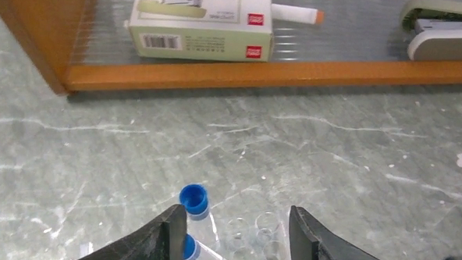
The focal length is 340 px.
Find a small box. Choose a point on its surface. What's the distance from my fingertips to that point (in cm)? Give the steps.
Where the fingertips would meet: at (237, 215), depth ≈ 14.9 cm
Small box: at (194, 23), depth ≈ 26.2 cm
Forward = object depth - fingertip depth = 26.2 - 14.9 = 11.3 cm
Right of the fingertips ≈ -3.8 cm
Down from the fingertips ≈ -13.4 cm
Straight-line distance = √(forward² + right² + down²) = √(11.3² + (-3.8)² + (-13.4)²) = 17.9 cm
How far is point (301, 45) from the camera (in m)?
0.309
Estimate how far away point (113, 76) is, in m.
0.273
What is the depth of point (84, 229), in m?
0.239
